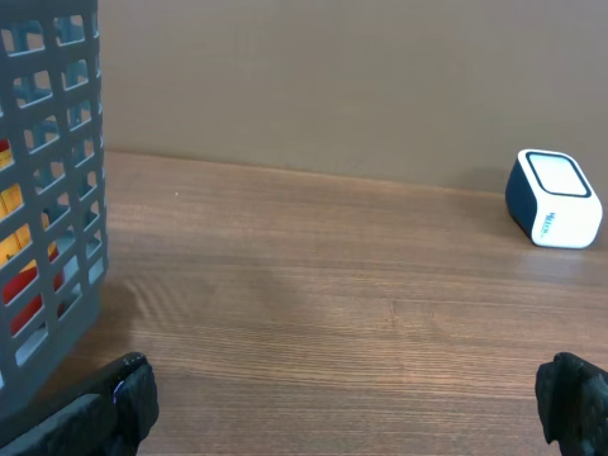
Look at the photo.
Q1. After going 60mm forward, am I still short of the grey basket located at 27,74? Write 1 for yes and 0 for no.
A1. 1

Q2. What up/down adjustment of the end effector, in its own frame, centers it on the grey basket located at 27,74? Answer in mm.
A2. Up: 53mm

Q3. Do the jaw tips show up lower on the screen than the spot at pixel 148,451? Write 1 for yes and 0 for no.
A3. 0

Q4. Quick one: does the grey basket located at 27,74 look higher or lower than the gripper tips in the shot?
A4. Higher

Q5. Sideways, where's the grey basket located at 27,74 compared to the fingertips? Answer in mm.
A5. Left: 153mm

